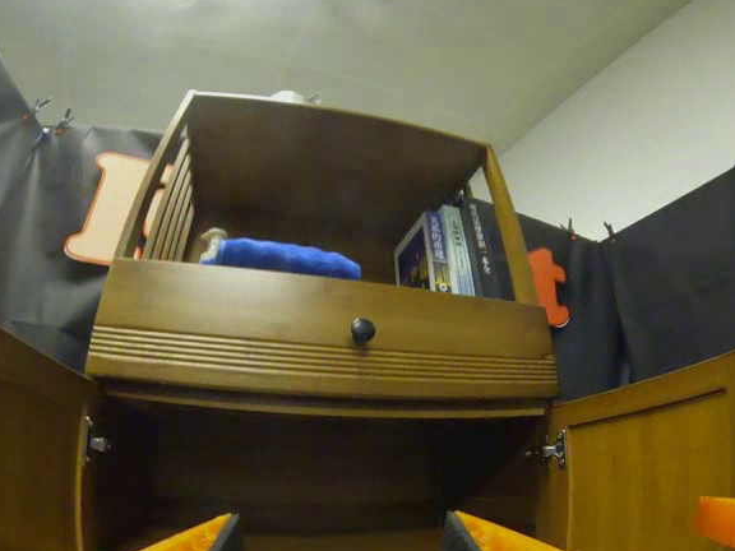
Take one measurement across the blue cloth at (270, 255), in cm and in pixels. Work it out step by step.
Real span ≈ 17.1 cm
Edges: (218, 250), (359, 265)
Span in pixels = sqrt((359 - 218)^2 + (265 - 250)^2) = 142 px
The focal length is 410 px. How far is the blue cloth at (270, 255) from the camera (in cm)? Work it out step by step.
Depth = focal length * real span / span in pixels = 410 * 17.1 / 142 = 49.4 cm
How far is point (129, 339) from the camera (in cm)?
35.7
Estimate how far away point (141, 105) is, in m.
1.495
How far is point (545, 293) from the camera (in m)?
1.055
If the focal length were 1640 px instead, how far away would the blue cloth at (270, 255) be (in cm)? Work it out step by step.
Depth = focal length * real span / span in pixels = 1640 * 17.1 / 142 = 197.5 cm
